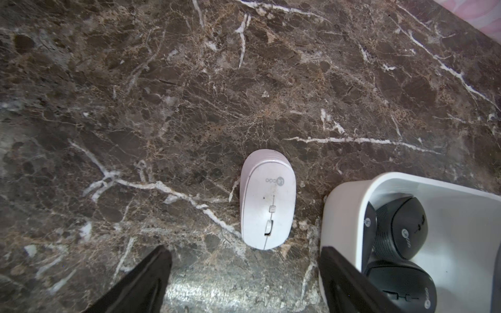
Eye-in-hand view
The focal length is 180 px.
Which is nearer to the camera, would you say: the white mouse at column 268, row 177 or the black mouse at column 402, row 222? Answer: The white mouse.
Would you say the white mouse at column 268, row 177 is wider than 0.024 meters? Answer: Yes.
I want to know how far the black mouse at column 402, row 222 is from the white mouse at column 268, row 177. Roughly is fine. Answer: 0.17 meters.
